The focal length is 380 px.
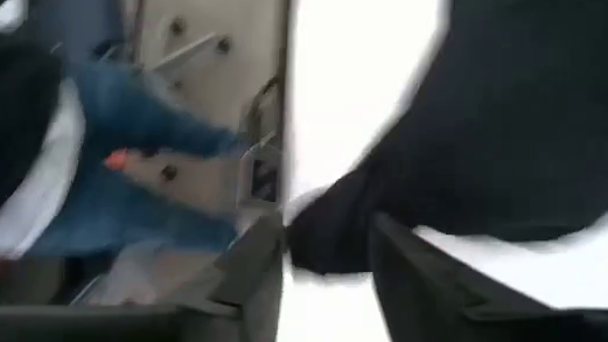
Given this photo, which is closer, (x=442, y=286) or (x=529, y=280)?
(x=442, y=286)

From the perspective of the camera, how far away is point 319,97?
303mm

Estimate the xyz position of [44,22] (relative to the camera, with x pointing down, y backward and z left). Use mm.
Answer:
(-507, -1245, 888)

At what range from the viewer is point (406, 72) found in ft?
0.879

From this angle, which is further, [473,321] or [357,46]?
[357,46]

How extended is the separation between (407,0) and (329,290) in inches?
8.54

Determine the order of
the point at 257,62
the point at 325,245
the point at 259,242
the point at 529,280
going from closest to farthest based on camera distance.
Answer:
the point at 259,242
the point at 325,245
the point at 529,280
the point at 257,62

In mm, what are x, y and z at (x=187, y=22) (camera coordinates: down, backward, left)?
(-665, -1668, 525)

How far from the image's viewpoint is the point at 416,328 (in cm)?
7.4

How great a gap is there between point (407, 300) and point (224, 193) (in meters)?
1.338

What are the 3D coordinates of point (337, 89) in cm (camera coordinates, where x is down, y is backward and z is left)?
(-6.3, -29.5, -2.6)

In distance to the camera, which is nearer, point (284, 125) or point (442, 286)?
point (442, 286)

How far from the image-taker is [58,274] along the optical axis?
936 millimetres

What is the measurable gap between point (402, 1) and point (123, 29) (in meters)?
1.087

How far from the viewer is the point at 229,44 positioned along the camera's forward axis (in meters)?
1.494

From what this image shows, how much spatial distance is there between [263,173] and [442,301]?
22.0cm

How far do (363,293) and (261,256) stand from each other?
20.1cm

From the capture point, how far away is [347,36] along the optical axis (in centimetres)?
29.9

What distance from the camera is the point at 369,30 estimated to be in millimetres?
289

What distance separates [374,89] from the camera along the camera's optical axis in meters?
0.279

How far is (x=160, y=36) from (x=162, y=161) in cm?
54.2

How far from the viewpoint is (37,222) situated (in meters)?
0.628

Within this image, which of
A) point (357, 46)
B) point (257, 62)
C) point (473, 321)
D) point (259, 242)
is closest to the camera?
point (473, 321)
